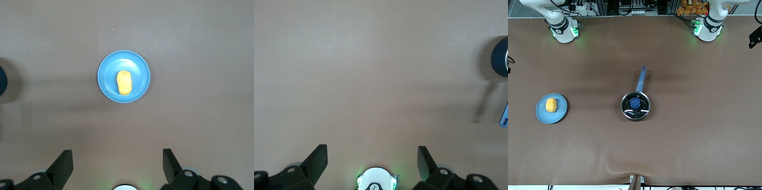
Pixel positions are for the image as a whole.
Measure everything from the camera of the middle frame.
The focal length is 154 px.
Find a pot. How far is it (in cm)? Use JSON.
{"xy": [501, 56], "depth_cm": 53.2}
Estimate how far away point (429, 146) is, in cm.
68.9
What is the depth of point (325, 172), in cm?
74.7
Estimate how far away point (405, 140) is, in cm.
68.8
